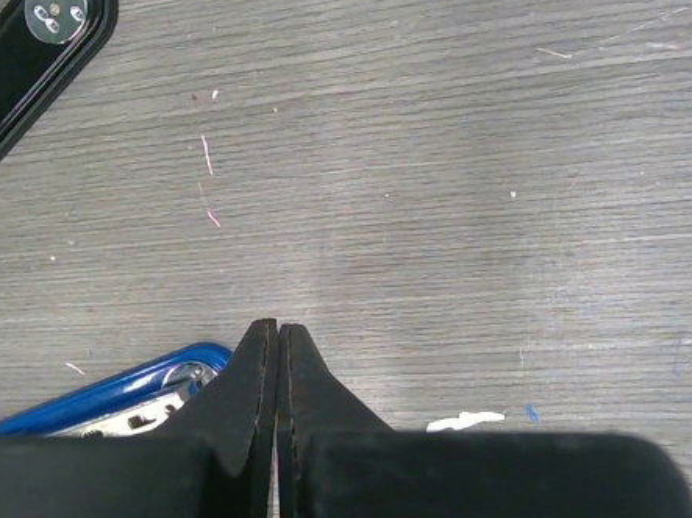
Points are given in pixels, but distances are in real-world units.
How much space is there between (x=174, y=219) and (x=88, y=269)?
0.047m

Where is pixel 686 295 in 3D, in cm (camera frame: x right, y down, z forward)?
(12.6, 1.4, 23.9)

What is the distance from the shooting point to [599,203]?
0.782 feet

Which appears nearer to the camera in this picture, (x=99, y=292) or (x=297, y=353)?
(x=297, y=353)

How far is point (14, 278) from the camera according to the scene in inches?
10.47

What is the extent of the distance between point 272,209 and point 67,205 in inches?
3.64

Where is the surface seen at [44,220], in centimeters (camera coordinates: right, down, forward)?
(-13.4, -1.7, 26.2)

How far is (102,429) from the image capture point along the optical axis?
258 millimetres

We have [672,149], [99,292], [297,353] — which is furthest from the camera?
[99,292]

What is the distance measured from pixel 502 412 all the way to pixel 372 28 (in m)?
0.159

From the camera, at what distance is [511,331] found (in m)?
0.246

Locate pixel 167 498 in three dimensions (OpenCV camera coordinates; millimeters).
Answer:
(-10, 13, 33)

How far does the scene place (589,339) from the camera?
0.799 ft

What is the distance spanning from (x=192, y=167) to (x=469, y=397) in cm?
14.7

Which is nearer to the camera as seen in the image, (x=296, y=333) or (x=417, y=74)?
(x=296, y=333)

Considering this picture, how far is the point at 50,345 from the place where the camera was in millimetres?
267

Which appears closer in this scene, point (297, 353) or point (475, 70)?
point (297, 353)

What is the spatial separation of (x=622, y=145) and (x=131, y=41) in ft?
0.649

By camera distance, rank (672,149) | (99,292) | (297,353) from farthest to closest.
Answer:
(99,292) > (672,149) > (297,353)

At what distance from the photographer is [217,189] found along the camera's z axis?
0.829 feet

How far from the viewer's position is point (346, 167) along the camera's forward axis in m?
0.246

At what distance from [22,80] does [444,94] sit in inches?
6.91

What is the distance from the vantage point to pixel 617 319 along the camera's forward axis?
0.242 metres
